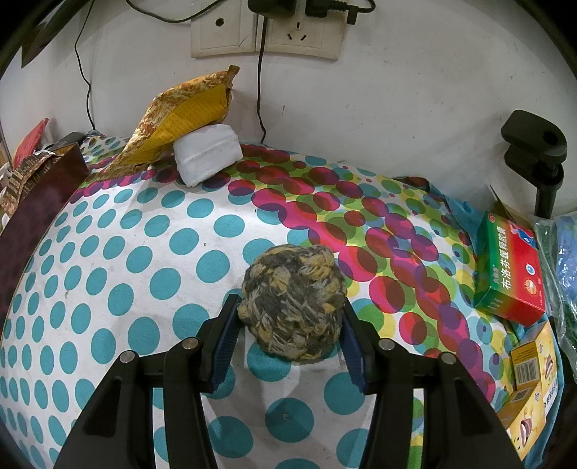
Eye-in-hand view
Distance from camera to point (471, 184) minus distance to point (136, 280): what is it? about 2.7 inches
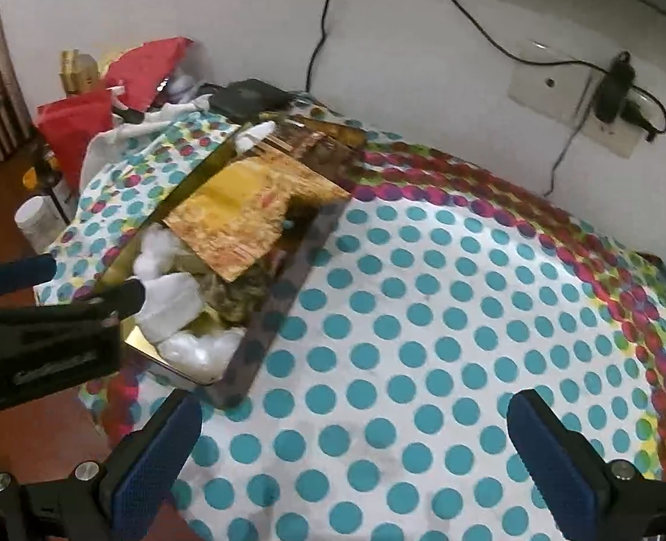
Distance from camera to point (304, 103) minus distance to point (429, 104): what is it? about 3.7 inches
